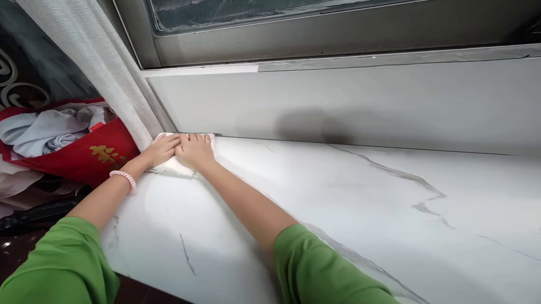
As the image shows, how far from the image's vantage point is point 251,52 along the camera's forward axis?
381mm

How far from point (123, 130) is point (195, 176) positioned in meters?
0.216

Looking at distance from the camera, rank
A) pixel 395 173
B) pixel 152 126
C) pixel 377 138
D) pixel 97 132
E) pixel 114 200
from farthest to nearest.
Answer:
pixel 377 138 → pixel 395 173 → pixel 152 126 → pixel 97 132 → pixel 114 200

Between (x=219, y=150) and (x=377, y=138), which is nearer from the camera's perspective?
(x=219, y=150)

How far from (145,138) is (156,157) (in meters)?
0.117

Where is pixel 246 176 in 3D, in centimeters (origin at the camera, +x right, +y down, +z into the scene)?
(-4.3, 6.8, 34.0)

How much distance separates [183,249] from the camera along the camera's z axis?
0.201 meters

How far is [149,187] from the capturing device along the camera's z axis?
0.825 feet

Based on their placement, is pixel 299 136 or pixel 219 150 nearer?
pixel 219 150

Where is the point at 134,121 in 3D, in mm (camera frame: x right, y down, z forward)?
(-286, -99, 265)

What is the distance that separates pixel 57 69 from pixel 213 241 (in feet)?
1.877

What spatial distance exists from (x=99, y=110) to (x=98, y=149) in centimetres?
15.8

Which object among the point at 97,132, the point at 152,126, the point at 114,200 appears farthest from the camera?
the point at 152,126

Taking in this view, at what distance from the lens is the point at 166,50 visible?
12.70 inches

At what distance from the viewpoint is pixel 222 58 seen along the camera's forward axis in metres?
0.376

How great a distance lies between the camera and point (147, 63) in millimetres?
338

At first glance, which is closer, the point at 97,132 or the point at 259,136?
the point at 97,132

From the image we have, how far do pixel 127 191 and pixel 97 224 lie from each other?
3.09 inches

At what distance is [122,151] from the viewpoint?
26.4 centimetres

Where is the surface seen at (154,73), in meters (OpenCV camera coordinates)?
(-0.242, -0.247, 0.288)

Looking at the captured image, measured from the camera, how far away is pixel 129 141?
10.86 inches

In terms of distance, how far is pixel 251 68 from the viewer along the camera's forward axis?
13.18 inches

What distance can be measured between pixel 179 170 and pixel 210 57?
1.209ft
